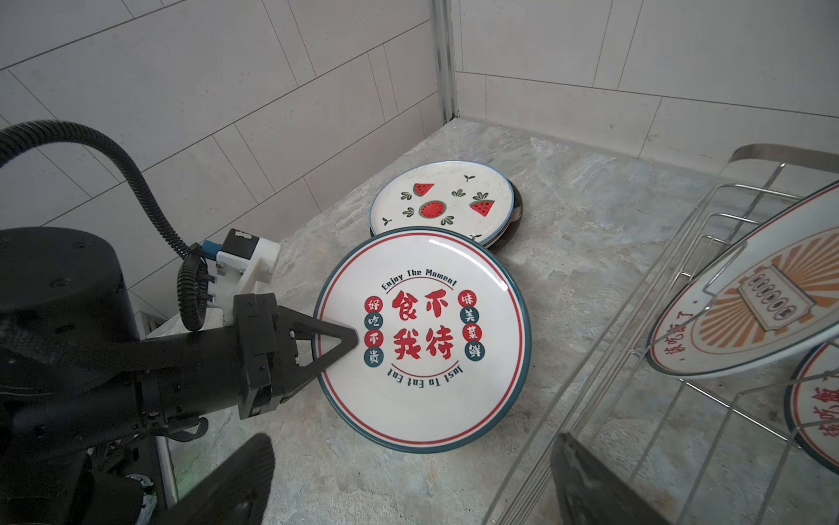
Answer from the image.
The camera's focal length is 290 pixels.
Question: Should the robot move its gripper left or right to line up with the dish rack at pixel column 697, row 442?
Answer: right

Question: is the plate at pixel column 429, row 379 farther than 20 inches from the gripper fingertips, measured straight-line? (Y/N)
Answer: N

